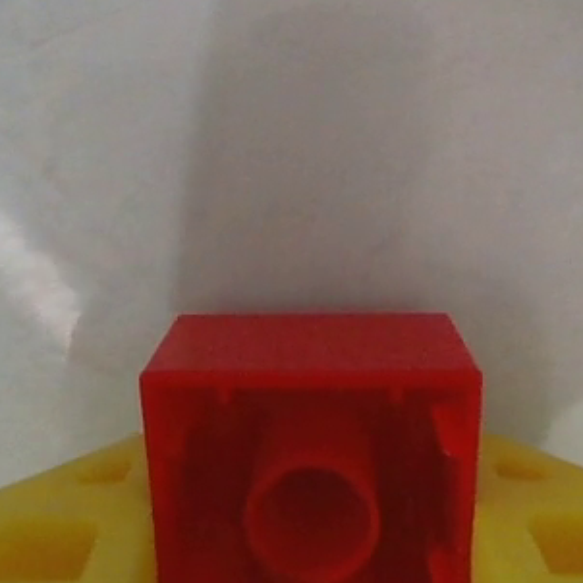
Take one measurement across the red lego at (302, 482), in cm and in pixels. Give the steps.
Physical span ≈ 3.0 cm
Opposite edges: (151, 482), (473, 482)
Span in pixels = 473 − 151 = 322 px
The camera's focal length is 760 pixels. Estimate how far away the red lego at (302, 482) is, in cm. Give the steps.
Distance = focal length × physical span / span in pixels = 760 × 3.0 / 322 = 7.1 cm
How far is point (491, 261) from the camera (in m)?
0.093
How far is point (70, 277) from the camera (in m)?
0.093
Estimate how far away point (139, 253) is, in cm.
9.3
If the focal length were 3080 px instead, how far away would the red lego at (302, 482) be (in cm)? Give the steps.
Distance = focal length × physical span / span in pixels = 3080 × 3.0 / 322 = 28.7 cm
